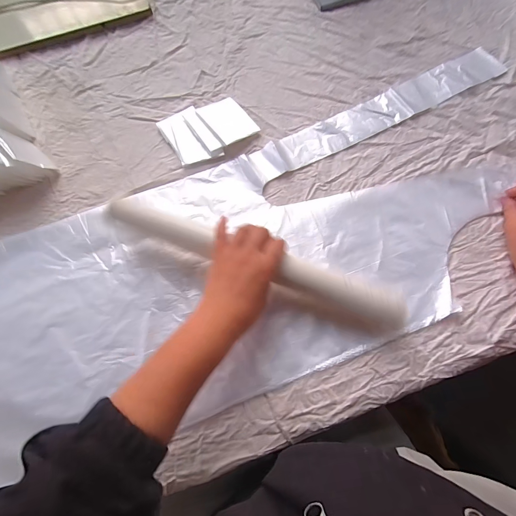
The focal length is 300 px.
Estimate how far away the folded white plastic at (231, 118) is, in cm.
46.2
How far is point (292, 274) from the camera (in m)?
0.343
